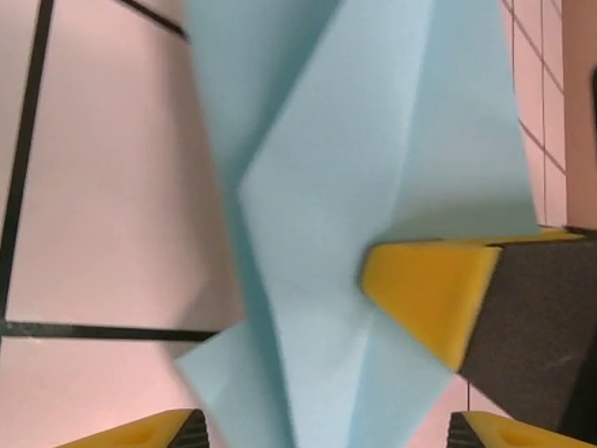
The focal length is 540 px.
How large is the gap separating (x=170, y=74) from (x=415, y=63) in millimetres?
80

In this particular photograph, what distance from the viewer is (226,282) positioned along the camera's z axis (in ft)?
0.63

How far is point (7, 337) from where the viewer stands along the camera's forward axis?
13.4cm

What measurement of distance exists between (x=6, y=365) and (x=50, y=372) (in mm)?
12

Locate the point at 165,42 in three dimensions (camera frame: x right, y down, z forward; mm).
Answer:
(-43, -59, 179)

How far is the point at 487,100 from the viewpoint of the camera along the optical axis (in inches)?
6.36

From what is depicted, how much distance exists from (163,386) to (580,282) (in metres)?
0.12

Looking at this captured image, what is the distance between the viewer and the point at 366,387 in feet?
0.54

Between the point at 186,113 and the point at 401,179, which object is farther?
the point at 186,113

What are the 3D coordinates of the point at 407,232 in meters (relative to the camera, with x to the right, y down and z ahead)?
(0.033, 0.003, 0.164)

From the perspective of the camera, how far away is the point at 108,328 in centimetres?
15.5

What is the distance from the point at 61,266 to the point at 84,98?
4.8 centimetres

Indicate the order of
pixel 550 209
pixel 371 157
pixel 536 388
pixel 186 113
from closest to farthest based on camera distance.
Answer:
1. pixel 536 388
2. pixel 371 157
3. pixel 186 113
4. pixel 550 209

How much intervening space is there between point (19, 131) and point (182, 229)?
57 millimetres

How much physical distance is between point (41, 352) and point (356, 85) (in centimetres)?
11.1

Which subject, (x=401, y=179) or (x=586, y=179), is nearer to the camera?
(x=401, y=179)

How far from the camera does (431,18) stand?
156 mm

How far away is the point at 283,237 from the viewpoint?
15.7 cm

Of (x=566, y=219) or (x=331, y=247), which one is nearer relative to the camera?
(x=331, y=247)

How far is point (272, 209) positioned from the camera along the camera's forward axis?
0.16 metres

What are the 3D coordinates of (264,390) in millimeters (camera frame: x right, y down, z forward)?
(-11, 53, 171)

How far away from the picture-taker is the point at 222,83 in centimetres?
16.4

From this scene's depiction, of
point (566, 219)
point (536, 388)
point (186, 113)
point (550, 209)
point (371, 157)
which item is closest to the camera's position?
point (536, 388)
